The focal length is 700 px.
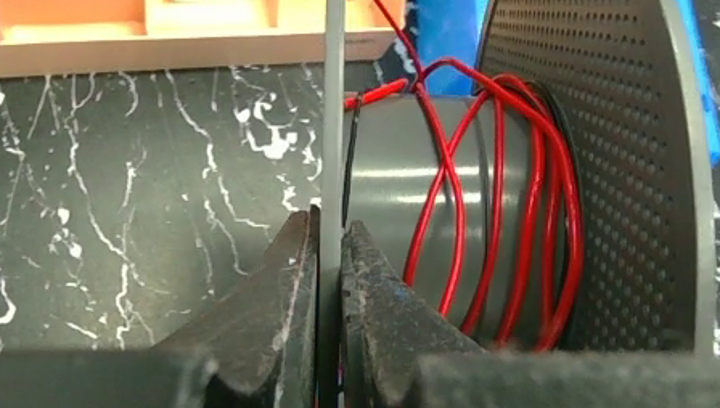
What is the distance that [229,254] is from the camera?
0.419 m

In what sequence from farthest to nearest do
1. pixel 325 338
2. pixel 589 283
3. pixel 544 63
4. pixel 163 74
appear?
pixel 163 74 → pixel 544 63 → pixel 589 283 → pixel 325 338

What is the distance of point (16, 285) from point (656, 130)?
0.352 metres

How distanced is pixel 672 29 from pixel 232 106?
34.7 centimetres

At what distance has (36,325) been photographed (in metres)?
0.377

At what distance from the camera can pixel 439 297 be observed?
0.566 feet

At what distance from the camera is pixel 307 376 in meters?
0.093

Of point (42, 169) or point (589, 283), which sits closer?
point (589, 283)

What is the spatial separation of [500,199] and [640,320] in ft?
0.152

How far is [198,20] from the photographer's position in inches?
16.72

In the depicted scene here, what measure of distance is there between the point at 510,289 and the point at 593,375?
0.465 feet

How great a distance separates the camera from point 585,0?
0.521 ft

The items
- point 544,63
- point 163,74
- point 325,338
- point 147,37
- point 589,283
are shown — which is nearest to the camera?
point 325,338

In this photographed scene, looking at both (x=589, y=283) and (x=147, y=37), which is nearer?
(x=589, y=283)

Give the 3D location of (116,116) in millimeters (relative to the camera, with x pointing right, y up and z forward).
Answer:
(-150, 54, 420)

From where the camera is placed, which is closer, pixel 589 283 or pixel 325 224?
pixel 325 224

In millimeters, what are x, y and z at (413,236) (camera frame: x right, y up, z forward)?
(13, -8, 173)

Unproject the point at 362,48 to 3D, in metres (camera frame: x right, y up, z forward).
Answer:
(0.001, 0.105, 0.462)

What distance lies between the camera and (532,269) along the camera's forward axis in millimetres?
172

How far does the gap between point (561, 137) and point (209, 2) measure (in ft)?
1.030

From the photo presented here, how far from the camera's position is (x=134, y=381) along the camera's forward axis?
0.034m

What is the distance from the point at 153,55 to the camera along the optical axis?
41.6cm

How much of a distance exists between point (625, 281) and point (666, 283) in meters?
0.015
